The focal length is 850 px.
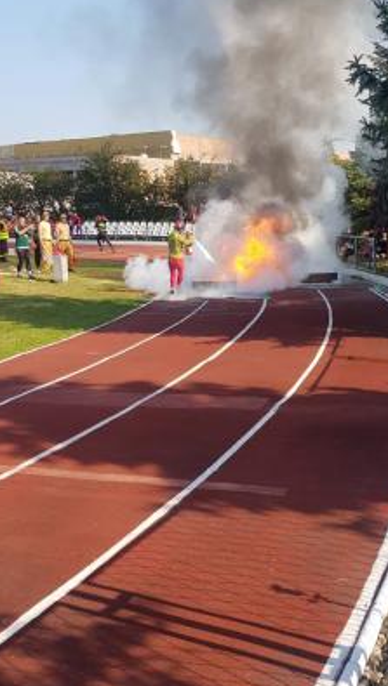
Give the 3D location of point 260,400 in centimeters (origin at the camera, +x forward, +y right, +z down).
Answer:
(1211, 95, 83)

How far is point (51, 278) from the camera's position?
91.5 ft

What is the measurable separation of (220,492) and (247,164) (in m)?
20.8

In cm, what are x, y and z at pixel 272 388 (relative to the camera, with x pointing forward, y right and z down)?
(1288, 120, 69)

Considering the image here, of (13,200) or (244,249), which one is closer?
(244,249)

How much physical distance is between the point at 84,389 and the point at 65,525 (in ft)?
18.6

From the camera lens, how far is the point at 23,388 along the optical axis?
1330 cm

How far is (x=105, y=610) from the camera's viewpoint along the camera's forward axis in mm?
5869

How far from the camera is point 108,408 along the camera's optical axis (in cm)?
1178

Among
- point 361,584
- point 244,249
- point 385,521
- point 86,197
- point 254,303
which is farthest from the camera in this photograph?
point 86,197

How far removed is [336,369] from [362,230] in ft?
72.4

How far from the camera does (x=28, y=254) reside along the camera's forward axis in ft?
91.7

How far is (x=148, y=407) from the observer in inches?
467

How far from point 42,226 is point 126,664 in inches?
950

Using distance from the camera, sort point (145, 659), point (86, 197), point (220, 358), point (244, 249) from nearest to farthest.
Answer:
1. point (145, 659)
2. point (220, 358)
3. point (244, 249)
4. point (86, 197)

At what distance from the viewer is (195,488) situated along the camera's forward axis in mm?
8354

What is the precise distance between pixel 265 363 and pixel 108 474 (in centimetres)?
641

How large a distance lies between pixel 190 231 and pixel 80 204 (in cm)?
3348

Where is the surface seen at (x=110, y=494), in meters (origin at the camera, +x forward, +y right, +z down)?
(8.28, -0.82, 1.49)

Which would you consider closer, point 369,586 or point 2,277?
point 369,586

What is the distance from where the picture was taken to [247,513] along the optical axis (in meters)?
7.64

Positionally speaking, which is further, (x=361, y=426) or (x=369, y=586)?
(x=361, y=426)

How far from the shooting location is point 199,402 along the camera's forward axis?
12.1 m
